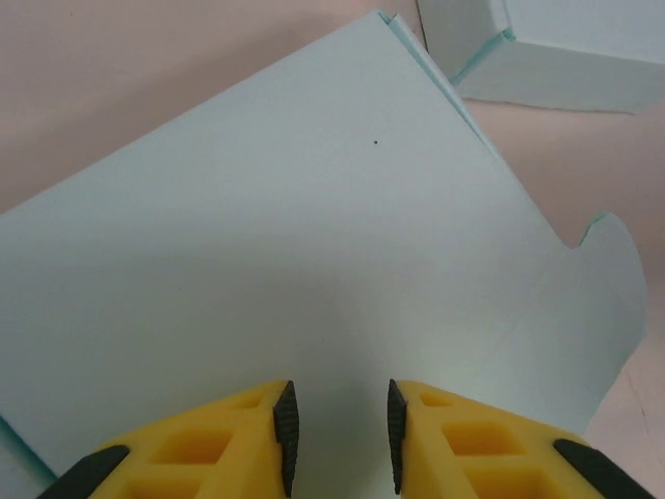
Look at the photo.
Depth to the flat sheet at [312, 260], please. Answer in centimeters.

10.7 centimeters

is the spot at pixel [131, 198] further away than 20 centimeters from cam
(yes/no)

No

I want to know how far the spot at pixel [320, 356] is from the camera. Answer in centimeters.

10.3 centimeters

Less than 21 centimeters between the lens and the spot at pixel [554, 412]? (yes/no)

Yes

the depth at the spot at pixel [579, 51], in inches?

6.6 inches

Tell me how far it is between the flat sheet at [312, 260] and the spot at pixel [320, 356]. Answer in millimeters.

24 millimeters

